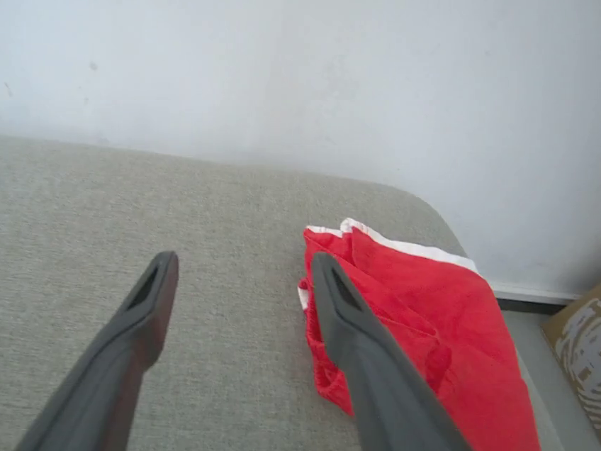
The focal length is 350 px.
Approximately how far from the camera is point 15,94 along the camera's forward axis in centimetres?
42.8

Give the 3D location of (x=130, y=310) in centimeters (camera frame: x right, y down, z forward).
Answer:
(-4.1, 2.1, 7.9)

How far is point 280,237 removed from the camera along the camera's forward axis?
32.6 cm

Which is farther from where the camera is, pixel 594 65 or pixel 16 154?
pixel 594 65

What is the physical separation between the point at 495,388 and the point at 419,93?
357 millimetres

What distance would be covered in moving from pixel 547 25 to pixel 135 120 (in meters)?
0.502

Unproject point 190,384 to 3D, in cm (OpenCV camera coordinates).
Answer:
(-6.6, 9.7, 20.1)

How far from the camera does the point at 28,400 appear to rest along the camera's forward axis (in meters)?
0.166

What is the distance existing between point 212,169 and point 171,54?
0.157 m

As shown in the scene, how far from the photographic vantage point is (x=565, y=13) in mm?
424

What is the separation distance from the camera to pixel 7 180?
0.296m

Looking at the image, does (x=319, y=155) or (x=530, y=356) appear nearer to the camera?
(x=319, y=155)

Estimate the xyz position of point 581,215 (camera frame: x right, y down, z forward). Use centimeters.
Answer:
(43.9, -1.5, 61.1)

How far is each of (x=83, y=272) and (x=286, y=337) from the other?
0.155 m

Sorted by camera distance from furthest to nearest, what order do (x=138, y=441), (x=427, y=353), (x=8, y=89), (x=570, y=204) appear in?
(x=570, y=204)
(x=8, y=89)
(x=427, y=353)
(x=138, y=441)

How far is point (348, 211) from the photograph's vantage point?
1.272 ft

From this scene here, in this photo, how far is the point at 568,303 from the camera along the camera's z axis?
0.803m

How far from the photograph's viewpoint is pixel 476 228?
61.8 centimetres

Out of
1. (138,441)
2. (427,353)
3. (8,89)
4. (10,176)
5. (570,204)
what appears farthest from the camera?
(570,204)

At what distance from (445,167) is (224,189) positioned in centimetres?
33.6

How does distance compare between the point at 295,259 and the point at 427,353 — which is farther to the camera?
the point at 295,259

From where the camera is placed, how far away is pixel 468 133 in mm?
508

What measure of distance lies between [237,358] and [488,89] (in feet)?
1.463
